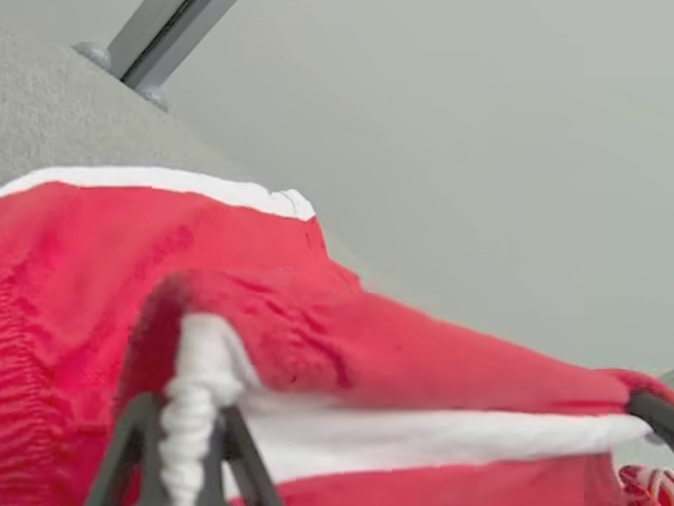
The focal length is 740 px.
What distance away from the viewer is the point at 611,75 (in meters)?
0.884

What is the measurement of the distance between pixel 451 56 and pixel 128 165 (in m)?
0.569

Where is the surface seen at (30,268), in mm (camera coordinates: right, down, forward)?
(-87, 3, 200)

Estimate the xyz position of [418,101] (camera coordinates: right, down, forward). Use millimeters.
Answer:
(83, -160, 848)

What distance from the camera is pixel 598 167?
0.972 metres

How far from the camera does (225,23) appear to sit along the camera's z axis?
0.739 m

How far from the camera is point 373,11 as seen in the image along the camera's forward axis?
767 mm

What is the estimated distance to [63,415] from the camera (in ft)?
0.542

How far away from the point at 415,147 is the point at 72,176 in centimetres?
65.8

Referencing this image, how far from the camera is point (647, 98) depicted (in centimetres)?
91.9

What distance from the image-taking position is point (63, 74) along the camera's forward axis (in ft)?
1.090

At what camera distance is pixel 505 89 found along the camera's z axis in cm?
86.6

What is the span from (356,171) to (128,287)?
26.81 inches

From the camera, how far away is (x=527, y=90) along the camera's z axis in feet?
2.864

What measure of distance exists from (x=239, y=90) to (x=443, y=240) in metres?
0.350

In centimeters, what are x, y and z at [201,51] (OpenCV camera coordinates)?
(-13.5, -19.9, 75.0)

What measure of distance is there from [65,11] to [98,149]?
448mm
